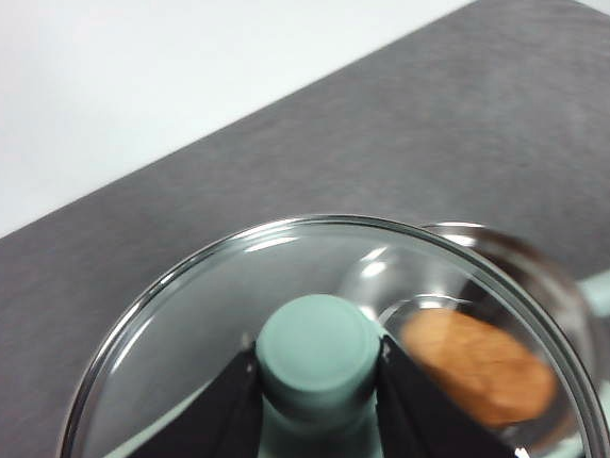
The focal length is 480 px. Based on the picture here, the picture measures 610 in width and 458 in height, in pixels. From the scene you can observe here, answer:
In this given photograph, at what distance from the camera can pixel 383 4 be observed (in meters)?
0.67

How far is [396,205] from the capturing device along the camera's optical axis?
0.53 meters

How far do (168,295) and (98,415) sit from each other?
0.148ft

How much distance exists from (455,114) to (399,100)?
0.07 m

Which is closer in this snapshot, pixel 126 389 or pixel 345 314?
pixel 345 314

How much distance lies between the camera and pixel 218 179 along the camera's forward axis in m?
0.56

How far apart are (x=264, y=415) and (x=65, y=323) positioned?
41.2cm

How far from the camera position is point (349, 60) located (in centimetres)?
68.9

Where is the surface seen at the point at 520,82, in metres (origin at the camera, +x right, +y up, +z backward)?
(0.289, 0.197, -0.648)

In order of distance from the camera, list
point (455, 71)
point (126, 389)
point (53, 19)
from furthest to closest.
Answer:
point (455, 71) → point (53, 19) → point (126, 389)

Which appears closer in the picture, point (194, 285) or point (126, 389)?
point (126, 389)

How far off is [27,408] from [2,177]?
22.8cm

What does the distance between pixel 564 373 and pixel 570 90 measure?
0.60 metres

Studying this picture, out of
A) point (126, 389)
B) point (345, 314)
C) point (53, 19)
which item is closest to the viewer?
point (345, 314)

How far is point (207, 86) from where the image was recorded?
57.1 cm

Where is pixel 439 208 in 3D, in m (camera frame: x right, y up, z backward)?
(0.146, 0.023, -0.524)

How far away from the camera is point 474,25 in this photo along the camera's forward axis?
0.73m

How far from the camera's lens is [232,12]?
0.53 meters

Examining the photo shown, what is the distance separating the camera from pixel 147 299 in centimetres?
17.6

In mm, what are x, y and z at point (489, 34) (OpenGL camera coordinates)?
(273, 288, -720)

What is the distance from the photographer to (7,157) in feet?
1.59

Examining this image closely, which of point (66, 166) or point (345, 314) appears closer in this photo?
point (345, 314)

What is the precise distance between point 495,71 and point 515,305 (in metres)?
0.59
